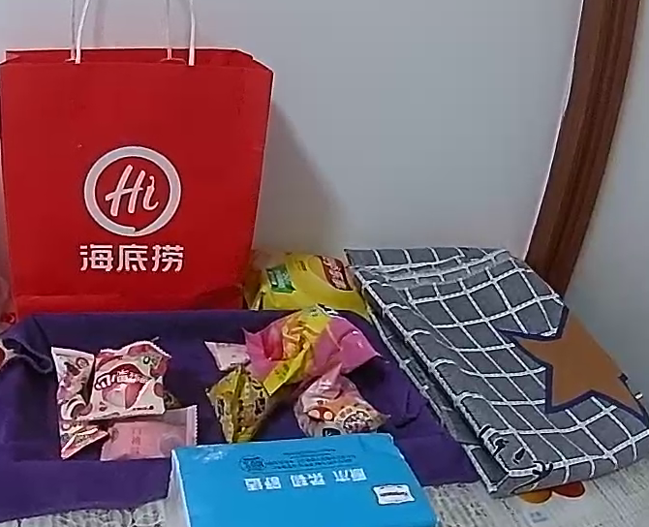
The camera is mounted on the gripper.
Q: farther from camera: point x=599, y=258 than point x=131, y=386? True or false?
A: true
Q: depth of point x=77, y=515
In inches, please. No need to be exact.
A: Looks like 14 inches.
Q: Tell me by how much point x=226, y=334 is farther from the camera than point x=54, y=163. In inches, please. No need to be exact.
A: Approximately 4 inches.
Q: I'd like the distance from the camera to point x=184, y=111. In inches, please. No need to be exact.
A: The camera is 19 inches from point x=184, y=111.
